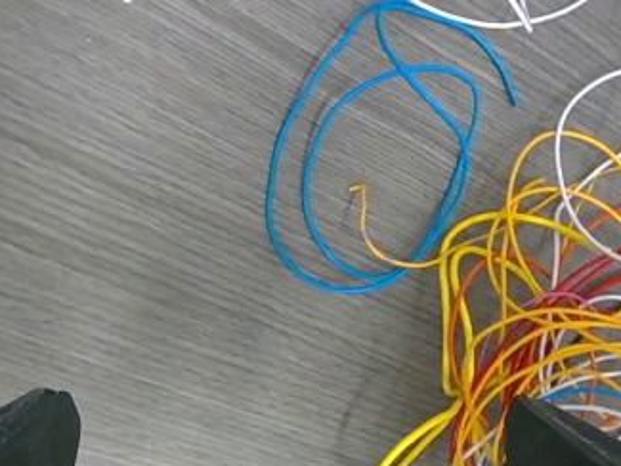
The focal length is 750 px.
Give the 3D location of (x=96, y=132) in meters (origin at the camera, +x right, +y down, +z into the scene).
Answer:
(-0.069, -0.032, 0.247)

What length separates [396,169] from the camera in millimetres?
288

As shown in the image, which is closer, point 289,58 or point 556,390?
point 289,58

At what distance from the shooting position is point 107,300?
24.8cm

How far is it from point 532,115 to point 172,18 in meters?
0.148

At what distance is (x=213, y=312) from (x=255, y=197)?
4.3 centimetres

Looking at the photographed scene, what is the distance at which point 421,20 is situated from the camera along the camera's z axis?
0.956 feet

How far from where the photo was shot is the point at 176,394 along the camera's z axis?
25.7cm

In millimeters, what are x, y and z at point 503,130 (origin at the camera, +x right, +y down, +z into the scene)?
(77, -40, 307)

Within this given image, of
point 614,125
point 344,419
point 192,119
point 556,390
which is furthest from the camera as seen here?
point 614,125

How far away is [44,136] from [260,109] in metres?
0.073

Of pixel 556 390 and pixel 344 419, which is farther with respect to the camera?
pixel 556 390

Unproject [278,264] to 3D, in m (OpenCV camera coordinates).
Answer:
(-0.012, 0.012, 0.271)

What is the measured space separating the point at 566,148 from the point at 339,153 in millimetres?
104

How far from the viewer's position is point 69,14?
0.243 metres

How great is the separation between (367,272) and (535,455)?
15.9cm

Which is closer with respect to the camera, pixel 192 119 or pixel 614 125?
pixel 192 119

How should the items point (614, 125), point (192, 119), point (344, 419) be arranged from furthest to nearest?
point (614, 125), point (344, 419), point (192, 119)

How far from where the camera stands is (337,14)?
0.278 metres

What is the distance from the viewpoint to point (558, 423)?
0.395 feet

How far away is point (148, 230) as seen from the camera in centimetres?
25.3

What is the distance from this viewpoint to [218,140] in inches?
10.32

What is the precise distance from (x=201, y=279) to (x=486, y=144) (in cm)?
12.6
